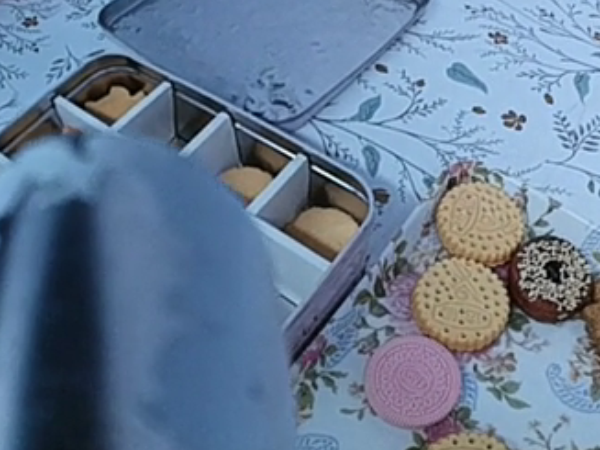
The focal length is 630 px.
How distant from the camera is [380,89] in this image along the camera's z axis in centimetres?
39.0

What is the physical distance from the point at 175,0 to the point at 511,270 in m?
0.303

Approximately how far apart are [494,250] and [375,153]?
0.094m

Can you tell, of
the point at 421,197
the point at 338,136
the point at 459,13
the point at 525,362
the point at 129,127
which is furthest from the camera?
the point at 459,13

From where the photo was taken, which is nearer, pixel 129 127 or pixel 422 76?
pixel 129 127

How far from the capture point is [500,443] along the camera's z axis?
250mm

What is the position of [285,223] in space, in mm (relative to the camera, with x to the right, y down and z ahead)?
(-7, -1, 304)

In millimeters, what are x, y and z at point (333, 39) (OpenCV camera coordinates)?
(24, -124, 411)

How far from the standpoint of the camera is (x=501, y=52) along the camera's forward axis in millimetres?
413

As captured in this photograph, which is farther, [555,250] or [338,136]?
[338,136]

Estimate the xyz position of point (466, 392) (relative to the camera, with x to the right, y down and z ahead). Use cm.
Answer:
(7.8, 7.6, 27.7)

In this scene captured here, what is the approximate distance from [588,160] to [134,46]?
0.308 meters

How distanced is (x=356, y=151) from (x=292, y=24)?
0.118m

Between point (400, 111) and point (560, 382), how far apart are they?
18.7 centimetres

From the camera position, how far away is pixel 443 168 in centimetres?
35.4

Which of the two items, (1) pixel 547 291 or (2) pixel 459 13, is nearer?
(1) pixel 547 291

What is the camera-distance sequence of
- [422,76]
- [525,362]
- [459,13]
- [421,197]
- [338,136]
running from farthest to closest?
[459,13] → [422,76] → [338,136] → [421,197] → [525,362]

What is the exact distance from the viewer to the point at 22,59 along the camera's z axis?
0.408 metres

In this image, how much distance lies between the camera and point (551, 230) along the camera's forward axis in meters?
0.319

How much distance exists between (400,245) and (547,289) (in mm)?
77

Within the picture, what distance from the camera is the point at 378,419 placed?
0.884 ft

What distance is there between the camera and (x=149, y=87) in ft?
1.099

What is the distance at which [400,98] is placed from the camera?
15.16 inches
